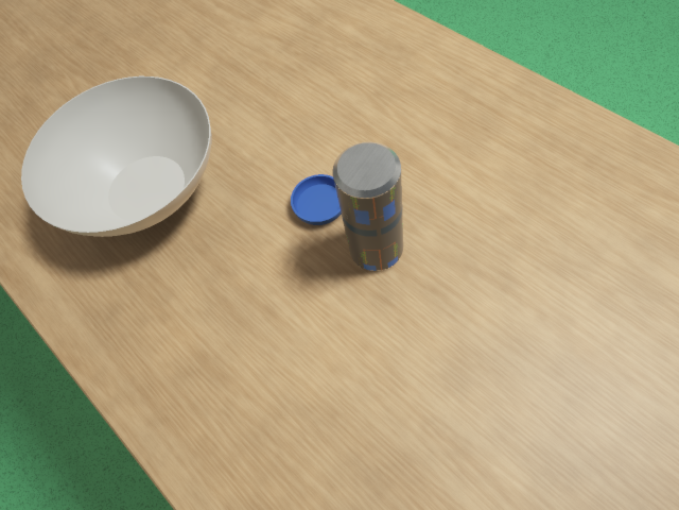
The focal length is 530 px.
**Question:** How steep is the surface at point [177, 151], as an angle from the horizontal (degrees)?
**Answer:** 42

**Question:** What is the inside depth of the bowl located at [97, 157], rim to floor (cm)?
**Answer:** 7

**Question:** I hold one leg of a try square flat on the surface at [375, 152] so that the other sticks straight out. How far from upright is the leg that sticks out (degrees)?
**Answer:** 0

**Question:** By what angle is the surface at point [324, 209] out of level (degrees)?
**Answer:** 0

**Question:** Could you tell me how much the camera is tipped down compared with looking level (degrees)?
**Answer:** 62

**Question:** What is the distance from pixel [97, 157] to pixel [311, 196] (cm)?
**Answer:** 25

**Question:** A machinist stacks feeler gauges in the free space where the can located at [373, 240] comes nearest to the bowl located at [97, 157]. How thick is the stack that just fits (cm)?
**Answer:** 14

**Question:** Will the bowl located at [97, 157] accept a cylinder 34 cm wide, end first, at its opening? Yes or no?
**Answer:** no

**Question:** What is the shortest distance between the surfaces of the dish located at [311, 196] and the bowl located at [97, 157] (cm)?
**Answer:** 9

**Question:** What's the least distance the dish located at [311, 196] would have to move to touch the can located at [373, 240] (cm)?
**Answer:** 2

